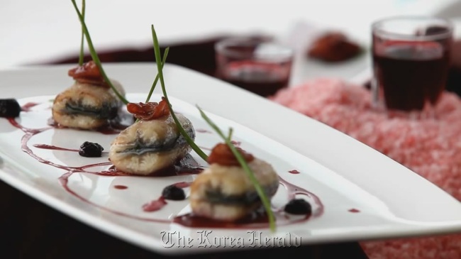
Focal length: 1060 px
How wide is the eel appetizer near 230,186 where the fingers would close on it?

4.2 centimetres

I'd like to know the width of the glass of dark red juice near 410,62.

5.6 centimetres

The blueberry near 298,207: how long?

1.3 centimetres

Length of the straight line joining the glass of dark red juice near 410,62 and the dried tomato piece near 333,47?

22.1 centimetres

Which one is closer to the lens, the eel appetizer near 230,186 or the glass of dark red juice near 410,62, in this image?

The eel appetizer

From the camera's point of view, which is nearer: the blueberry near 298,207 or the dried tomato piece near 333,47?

The blueberry

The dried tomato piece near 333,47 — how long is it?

4.8 centimetres

